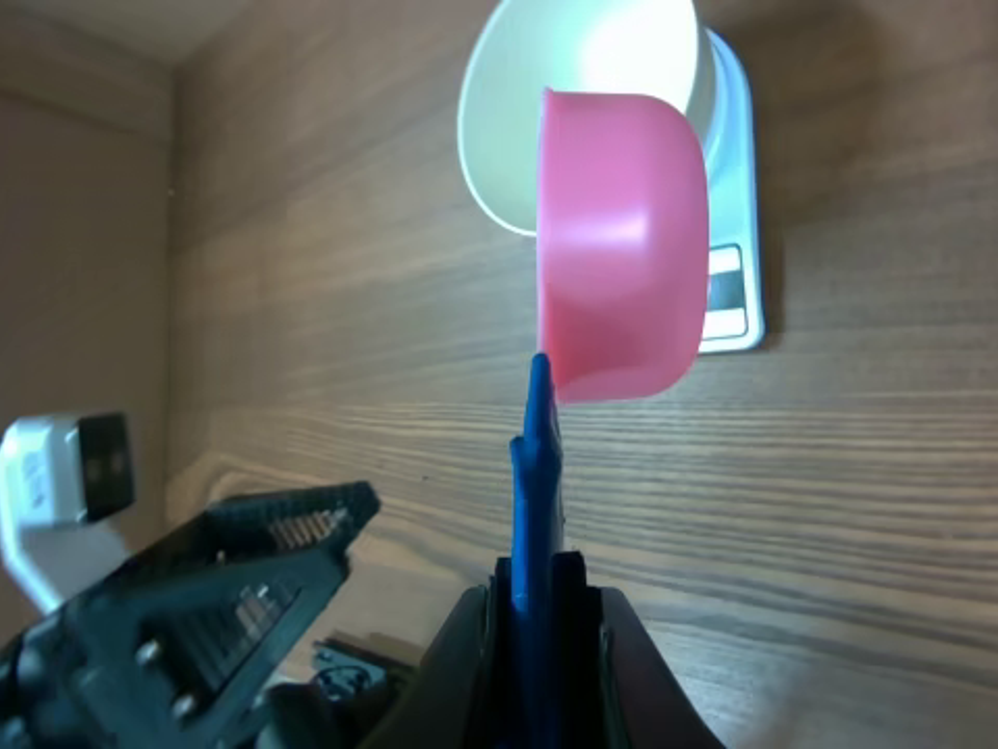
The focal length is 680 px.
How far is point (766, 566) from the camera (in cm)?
40.3
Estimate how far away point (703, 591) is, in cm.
42.7
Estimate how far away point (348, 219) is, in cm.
68.6
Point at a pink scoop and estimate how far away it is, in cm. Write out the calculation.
Position in the image: (624, 211)
Endpoints: (622, 94), (622, 398)
Size in the image = 398 − 94 = 304 px
Real size ≈ 5.9 cm
Depth = focal length × real size / size in the image = 680 × 5.9 / 304 = 13.2 cm
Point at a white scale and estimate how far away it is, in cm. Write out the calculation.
Position in the image: (734, 321)
Endpoints: (732, 351), (738, 62)
Size in the image = √((738 − 732)² + (351 − 62)²) = 289 px
Real size ≈ 17.4 cm
Depth = focal length × real size / size in the image = 680 × 17.4 / 289 = 40.9 cm
